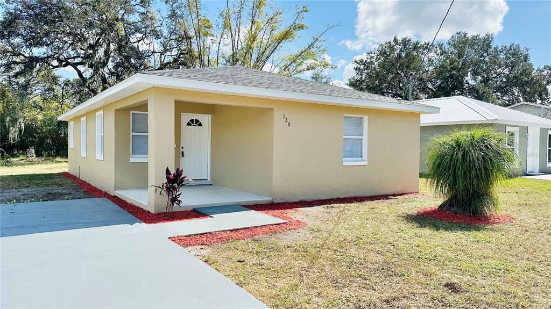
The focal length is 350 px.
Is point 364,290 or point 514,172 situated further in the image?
point 514,172

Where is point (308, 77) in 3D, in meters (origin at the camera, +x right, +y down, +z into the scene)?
(2.78, -6.50, 29.55)

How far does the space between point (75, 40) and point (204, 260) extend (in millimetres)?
21314

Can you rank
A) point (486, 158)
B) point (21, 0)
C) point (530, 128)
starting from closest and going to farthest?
point (486, 158)
point (530, 128)
point (21, 0)

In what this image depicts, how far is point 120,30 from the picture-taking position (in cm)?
2144

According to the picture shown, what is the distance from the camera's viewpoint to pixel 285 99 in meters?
7.88

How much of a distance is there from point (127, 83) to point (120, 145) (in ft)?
9.34

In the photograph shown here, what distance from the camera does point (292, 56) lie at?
27438 mm

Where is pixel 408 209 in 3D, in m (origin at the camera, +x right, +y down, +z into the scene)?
(2.89, 1.19, 7.65)

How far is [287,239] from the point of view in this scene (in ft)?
16.9

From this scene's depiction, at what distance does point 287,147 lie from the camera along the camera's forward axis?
26.4 feet

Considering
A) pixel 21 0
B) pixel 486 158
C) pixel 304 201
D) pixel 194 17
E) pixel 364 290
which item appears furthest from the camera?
pixel 194 17

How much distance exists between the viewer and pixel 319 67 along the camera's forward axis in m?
28.5

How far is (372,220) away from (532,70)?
33677mm

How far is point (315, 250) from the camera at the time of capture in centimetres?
461

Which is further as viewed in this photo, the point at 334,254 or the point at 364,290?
the point at 334,254

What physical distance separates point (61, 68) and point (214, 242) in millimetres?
22705

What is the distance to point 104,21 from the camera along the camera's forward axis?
20766 millimetres

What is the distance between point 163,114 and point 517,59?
3610 cm

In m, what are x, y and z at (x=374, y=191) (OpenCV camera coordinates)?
(2.71, 1.01, 9.61)

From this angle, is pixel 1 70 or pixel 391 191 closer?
pixel 391 191

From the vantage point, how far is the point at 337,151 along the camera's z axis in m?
8.87

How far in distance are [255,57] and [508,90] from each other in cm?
2341
